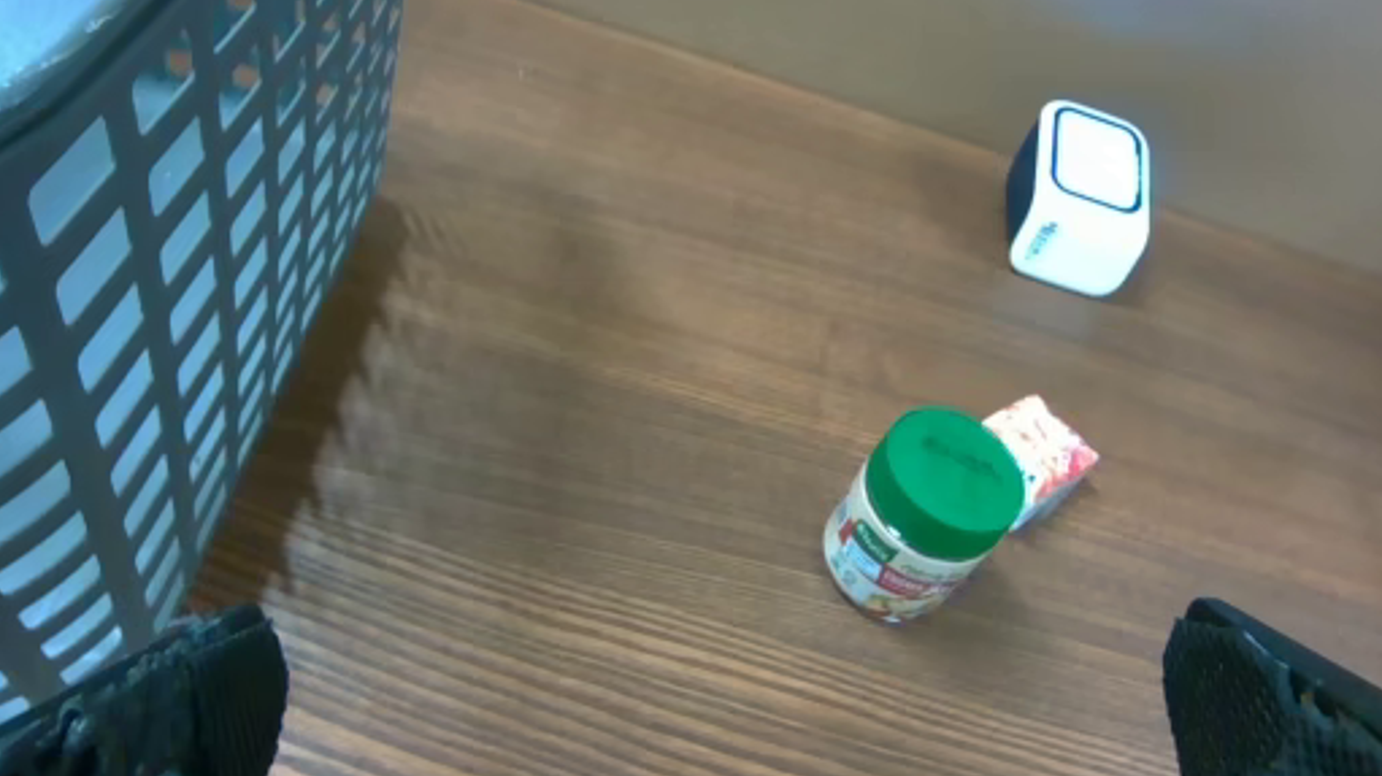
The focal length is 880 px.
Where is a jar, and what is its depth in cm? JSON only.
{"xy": [923, 520], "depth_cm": 36.3}
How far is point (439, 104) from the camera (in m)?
0.604
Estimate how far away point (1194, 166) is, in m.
0.755
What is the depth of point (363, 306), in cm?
46.4
